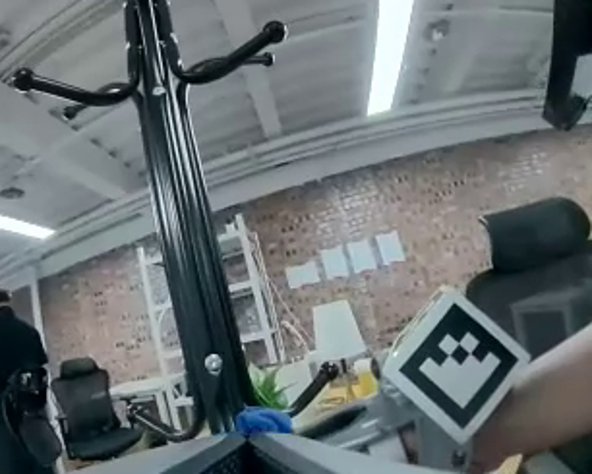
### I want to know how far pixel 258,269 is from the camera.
2.77m or so.

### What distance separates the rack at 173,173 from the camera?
Estimated at 0.23m.

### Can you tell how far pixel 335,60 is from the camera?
Its depth is about 2.34m.

